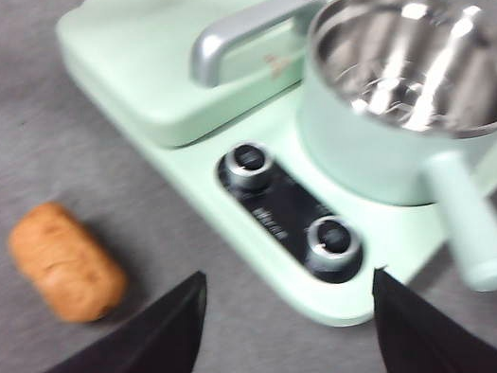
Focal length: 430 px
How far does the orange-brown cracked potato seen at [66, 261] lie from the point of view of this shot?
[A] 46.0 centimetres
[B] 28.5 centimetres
B

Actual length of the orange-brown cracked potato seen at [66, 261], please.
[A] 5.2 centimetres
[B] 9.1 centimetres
B

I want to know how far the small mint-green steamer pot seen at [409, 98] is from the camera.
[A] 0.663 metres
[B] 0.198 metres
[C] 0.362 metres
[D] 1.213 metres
C

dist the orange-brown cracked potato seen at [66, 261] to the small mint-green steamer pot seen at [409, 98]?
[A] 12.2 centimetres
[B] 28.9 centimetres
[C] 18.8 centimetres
B

